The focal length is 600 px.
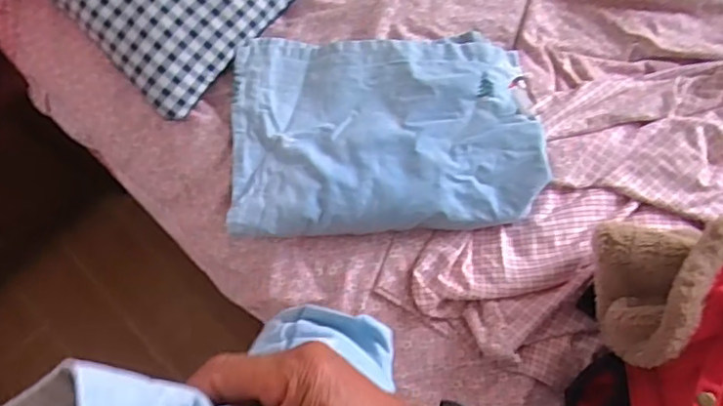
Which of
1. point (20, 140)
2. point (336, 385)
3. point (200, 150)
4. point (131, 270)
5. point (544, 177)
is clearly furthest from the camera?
point (131, 270)

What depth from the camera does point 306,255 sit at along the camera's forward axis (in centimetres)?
72.5

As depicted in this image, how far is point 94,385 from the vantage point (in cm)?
24.2

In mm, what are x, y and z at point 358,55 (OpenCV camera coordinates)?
(-4, -185, 754)

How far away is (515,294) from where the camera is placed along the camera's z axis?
26.45 inches

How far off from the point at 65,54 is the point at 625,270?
2.382 feet

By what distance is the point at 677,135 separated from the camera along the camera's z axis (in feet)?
2.38

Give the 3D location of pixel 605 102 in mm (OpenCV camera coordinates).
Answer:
(298, -123, 741)

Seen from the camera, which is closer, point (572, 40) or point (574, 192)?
point (574, 192)

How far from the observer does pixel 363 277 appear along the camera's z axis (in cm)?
70.6

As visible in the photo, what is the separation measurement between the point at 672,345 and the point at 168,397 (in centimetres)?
46.1

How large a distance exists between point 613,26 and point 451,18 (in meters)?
0.21

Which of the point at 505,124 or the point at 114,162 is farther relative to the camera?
the point at 114,162

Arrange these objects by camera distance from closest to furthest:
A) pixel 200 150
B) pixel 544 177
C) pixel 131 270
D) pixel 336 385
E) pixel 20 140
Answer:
pixel 336 385, pixel 544 177, pixel 200 150, pixel 20 140, pixel 131 270

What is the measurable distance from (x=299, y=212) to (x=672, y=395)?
41.2 centimetres

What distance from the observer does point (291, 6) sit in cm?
79.4

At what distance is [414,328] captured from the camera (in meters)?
0.70

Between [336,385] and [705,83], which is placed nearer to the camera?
[336,385]

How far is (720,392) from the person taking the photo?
21.04 inches

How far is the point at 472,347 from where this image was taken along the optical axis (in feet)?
2.24

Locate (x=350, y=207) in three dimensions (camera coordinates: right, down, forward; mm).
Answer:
(-13, 5, 679)

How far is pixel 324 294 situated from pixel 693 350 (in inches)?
15.06

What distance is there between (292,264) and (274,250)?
0.092 ft
